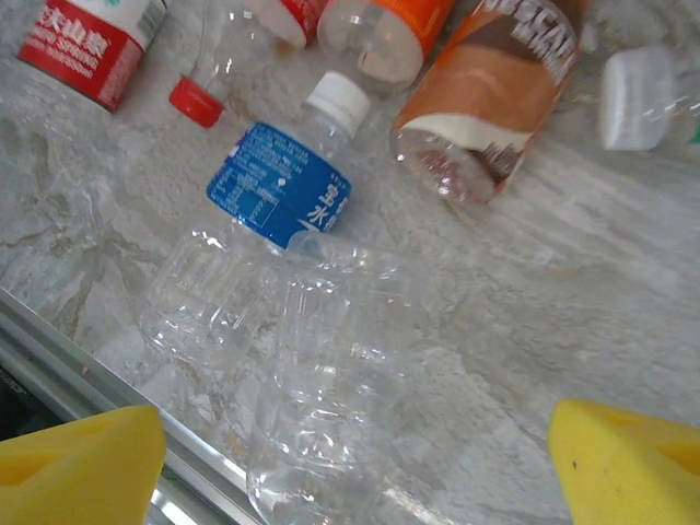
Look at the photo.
Seen from in front of a backlit sign showing this photo, does the blue-labelled bottle at (x=278, y=187) appear to the left or right of the red-labelled bottle at (x=93, y=38)?
(A) right
(B) left
Answer:
A
A gripper sweeps horizontally across the image from the right edge to the left edge. Which does it pass first, the brown bottle at (x=492, y=98) or the blue-labelled bottle at (x=278, y=187)?
(A) the blue-labelled bottle
(B) the brown bottle
Answer:
B
Shove the brown bottle at (x=492, y=98) toward the loose red cap at (x=197, y=100): does it go right or left in this picture?
(A) left
(B) right
Answer:
A
If the two objects were actually the same size, which would look bigger in the image, the brown bottle at (x=492, y=98) or the red-labelled bottle at (x=93, y=38)?
(A) the brown bottle
(B) the red-labelled bottle
Answer:
A
With the camera held level facing south, which way from centre lies the red-labelled bottle at (x=93, y=38), west or east?
(A) east
(B) west
Answer:
A
